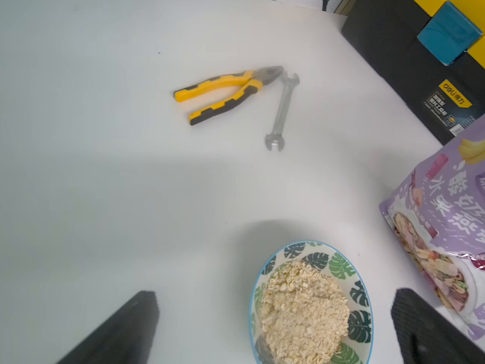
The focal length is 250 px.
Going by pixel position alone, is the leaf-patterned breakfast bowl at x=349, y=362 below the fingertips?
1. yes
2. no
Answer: 1
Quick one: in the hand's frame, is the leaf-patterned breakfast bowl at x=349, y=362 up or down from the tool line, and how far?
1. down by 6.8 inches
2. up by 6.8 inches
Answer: 1
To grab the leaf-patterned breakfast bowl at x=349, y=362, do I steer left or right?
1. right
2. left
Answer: 1
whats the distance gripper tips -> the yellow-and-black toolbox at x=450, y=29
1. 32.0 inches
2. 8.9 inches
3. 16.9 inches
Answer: 3
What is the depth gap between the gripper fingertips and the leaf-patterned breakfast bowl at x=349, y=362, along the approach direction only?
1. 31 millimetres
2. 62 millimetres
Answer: 2
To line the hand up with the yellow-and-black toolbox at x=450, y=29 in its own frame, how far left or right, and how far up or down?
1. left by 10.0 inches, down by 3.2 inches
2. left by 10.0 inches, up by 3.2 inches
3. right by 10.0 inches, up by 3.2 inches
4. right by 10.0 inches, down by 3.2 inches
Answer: 3
